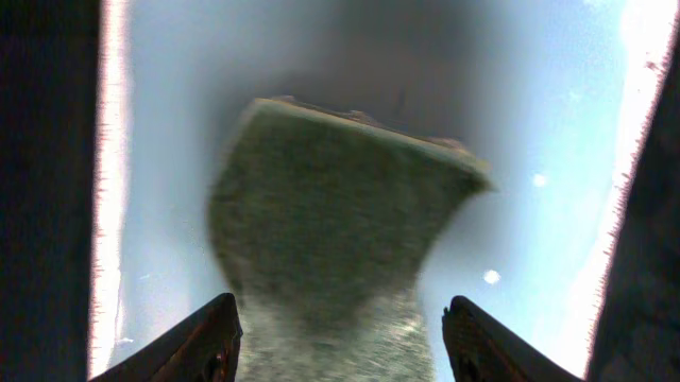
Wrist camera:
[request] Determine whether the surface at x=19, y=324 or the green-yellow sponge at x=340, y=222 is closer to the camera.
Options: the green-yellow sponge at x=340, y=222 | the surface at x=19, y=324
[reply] the green-yellow sponge at x=340, y=222
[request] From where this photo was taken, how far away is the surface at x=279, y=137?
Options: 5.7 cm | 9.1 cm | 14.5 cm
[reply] 9.1 cm
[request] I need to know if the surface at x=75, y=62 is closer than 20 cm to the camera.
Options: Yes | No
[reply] Yes
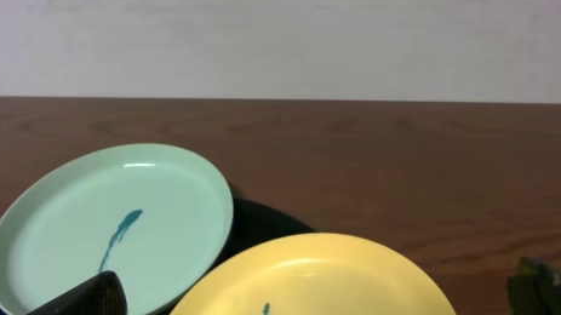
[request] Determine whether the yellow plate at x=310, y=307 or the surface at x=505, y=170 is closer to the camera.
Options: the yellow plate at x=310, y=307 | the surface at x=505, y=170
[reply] the yellow plate at x=310, y=307
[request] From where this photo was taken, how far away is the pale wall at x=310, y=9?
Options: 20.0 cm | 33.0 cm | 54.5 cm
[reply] 54.5 cm
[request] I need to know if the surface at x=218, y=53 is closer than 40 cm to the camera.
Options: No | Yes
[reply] No
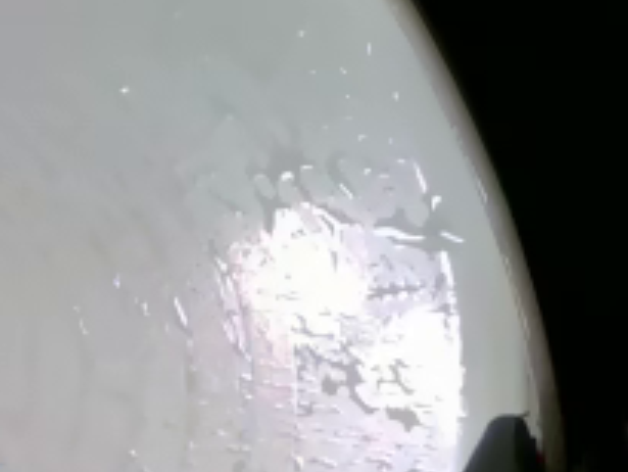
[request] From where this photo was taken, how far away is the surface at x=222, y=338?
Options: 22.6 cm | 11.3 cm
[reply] 11.3 cm
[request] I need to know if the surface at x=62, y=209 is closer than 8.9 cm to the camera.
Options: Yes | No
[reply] No
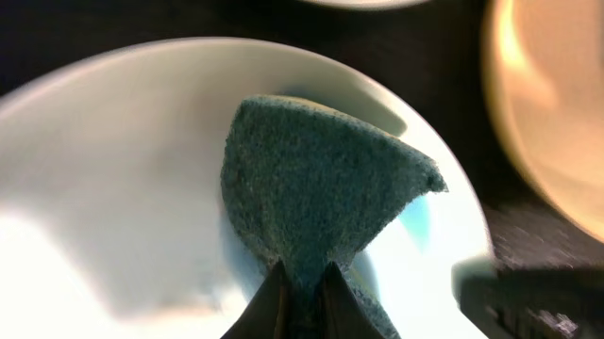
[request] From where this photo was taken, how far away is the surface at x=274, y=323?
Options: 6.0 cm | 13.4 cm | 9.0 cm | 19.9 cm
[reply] 6.0 cm
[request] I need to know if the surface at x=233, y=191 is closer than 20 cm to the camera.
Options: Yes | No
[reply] Yes
